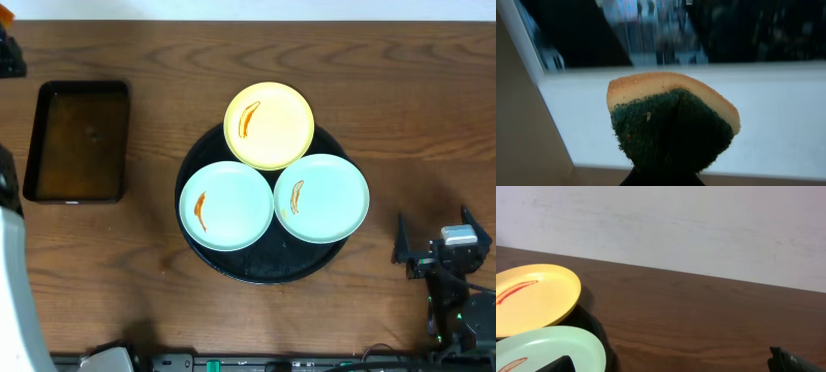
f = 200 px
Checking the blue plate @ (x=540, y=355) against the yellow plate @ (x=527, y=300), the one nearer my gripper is the blue plate.
